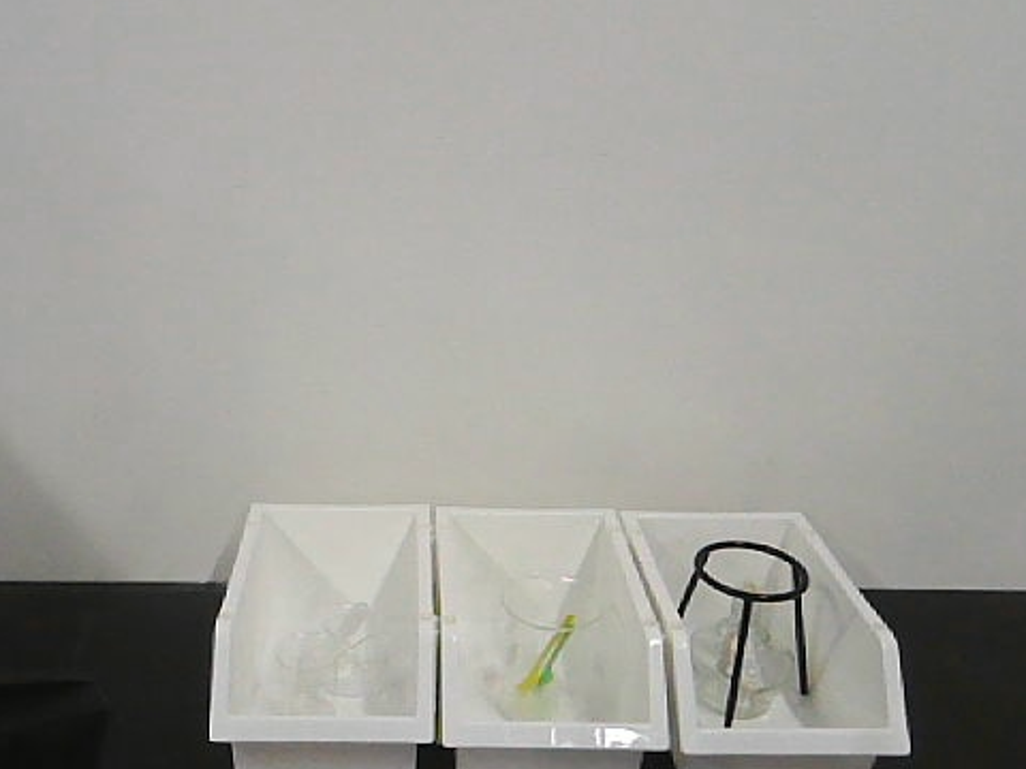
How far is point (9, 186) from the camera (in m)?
0.859
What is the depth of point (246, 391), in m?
0.923
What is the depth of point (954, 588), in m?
0.992
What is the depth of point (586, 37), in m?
0.805
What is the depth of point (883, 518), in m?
0.970
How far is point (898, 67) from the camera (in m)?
0.810
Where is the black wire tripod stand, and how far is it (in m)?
(697, 575), 0.896 m
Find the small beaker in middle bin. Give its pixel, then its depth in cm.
(533, 607), 90.5 cm
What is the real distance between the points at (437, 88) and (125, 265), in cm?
29.4
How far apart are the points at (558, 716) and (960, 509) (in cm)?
43.7
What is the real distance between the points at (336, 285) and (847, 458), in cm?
48.3
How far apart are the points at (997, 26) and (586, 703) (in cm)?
60.0
